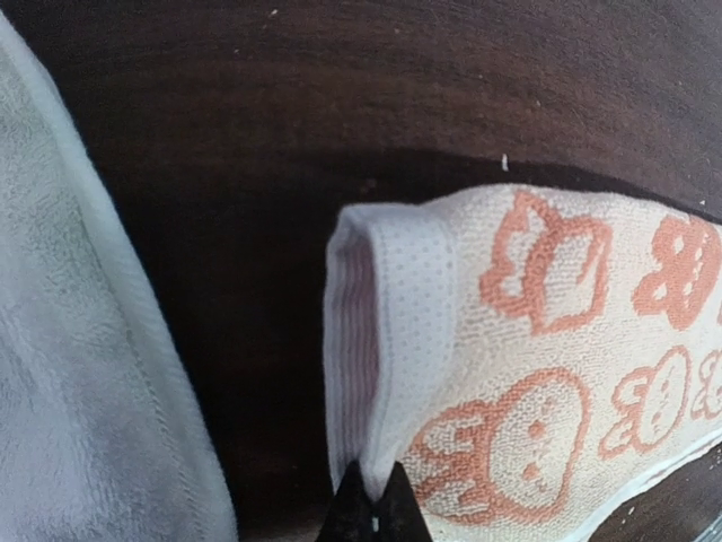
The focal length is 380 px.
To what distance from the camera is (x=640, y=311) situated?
0.11 meters

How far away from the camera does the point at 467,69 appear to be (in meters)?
0.09

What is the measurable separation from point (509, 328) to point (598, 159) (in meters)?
0.07

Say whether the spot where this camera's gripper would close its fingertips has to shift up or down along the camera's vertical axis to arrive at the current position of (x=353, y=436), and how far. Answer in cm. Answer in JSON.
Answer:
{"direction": "up", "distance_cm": 1.8}

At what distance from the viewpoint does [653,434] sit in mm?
128

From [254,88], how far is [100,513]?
9.8 centimetres

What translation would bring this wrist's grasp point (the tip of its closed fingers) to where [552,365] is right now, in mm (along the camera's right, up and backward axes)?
(53, 28, -10)

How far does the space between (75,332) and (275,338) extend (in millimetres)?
46

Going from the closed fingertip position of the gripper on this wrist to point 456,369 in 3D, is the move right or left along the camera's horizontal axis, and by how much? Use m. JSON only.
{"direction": "right", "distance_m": 0.021}

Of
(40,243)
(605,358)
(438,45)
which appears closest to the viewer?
(40,243)

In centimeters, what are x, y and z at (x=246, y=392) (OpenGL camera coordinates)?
(-3.0, -2.6, -8.5)

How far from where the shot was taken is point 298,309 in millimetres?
86

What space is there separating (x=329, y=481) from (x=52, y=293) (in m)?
0.08

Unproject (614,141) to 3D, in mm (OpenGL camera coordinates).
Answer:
(84, 48, -106)

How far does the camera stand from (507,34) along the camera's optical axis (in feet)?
0.30

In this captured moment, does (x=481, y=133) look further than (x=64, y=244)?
Yes

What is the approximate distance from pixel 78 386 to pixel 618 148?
0.17 m

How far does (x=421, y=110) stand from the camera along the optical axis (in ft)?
0.29

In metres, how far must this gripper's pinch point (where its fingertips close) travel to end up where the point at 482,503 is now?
0.04

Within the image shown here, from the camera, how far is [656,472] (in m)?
0.13

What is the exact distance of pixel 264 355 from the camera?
0.09 m

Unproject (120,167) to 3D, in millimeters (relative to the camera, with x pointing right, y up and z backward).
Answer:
(-57, 26, -71)

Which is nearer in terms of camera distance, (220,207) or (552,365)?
(220,207)

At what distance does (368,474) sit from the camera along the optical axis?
0.254ft

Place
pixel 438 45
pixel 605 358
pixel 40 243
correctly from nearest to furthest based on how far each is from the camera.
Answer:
pixel 40 243 → pixel 438 45 → pixel 605 358

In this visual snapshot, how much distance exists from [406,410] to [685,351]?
140mm

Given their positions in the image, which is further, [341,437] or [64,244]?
[341,437]
